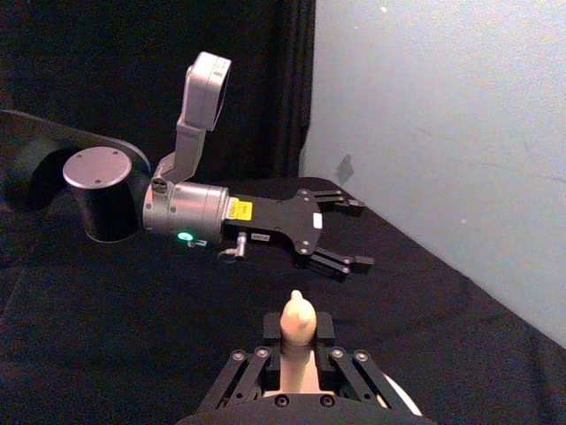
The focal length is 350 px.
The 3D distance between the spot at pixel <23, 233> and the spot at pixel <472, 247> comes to 65.8 cm.
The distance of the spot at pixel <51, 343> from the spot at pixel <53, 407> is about 7.4 cm.
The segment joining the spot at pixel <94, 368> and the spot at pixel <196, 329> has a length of 9.8 cm.
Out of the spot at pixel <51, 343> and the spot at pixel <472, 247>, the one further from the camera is the spot at pixel <472, 247>.
